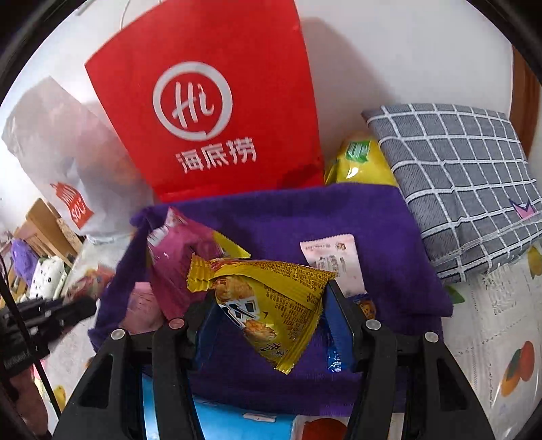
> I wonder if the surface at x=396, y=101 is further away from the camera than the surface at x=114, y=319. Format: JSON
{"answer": true}
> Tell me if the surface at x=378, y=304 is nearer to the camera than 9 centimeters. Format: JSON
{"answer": false}
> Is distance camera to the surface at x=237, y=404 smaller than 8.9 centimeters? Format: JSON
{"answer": false}
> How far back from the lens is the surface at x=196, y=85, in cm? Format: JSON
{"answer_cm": 14.1}
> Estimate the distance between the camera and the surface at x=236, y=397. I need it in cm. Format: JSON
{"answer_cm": 12.4}
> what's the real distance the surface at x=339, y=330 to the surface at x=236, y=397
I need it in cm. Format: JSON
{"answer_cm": 11.5}
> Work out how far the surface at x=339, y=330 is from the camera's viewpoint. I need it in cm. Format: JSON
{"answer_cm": 8.1}
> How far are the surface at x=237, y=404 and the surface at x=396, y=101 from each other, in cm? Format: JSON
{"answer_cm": 40.7}
